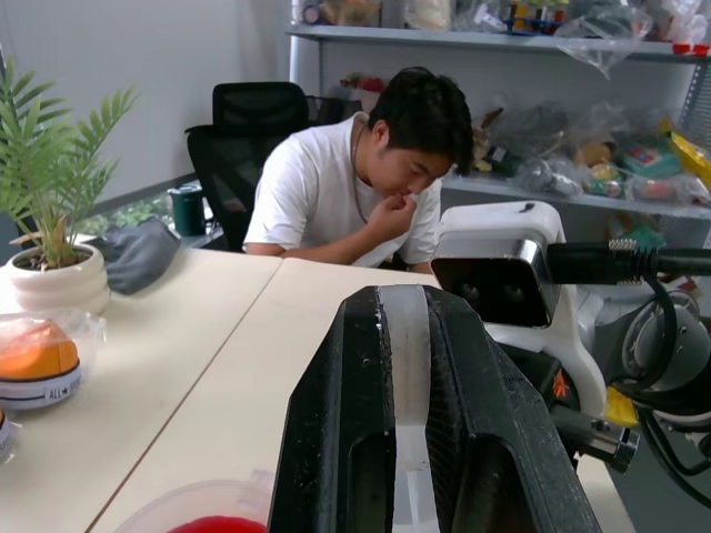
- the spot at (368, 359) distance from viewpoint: 71 mm
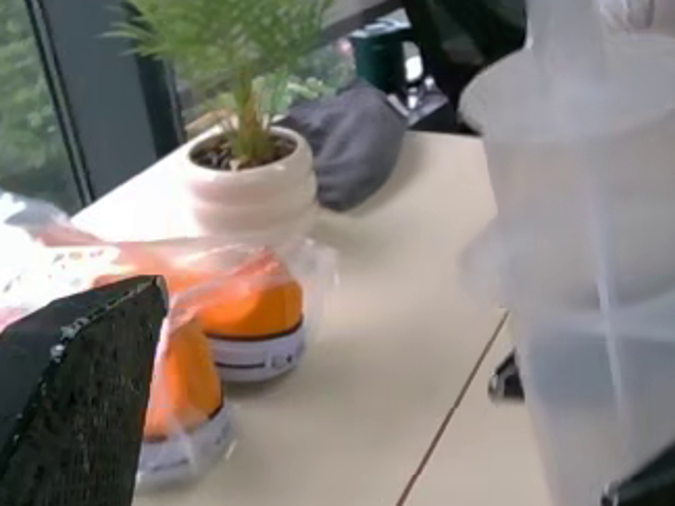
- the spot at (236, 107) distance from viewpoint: 528 mm
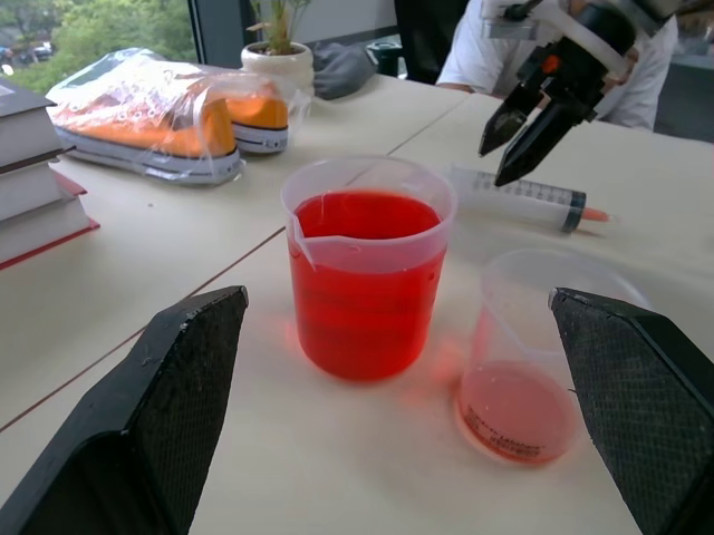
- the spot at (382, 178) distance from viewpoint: 259 mm
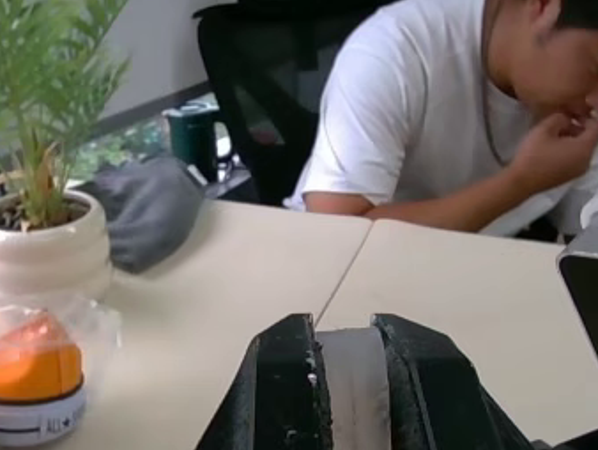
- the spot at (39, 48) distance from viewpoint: 427 mm
